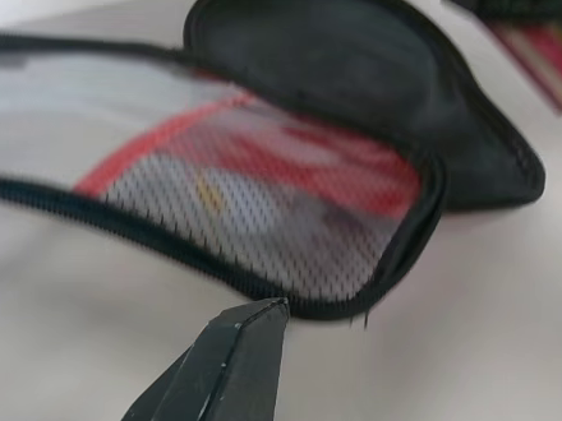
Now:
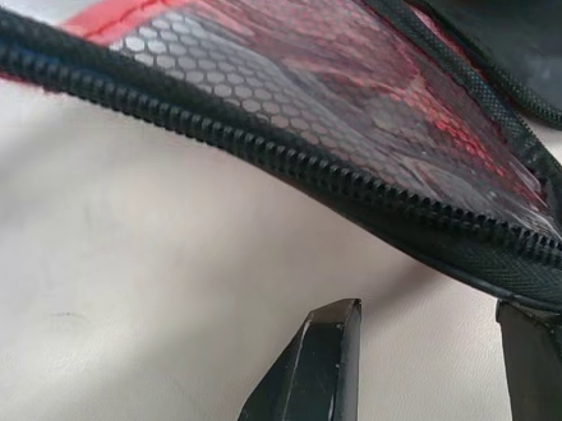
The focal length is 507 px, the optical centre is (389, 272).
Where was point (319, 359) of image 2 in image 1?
on the gripper
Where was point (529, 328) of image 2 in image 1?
on the gripper
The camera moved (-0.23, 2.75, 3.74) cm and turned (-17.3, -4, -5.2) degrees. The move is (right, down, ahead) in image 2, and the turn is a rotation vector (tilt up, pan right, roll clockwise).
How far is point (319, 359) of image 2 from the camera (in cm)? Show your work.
Same point in image 1: it moves with the camera, so can't triangulate
Estimated depth ≈ 7.3 cm
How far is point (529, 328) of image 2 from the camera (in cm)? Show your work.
Same point in image 1: it moves with the camera, so can't triangulate
Estimated depth ≈ 8.5 cm
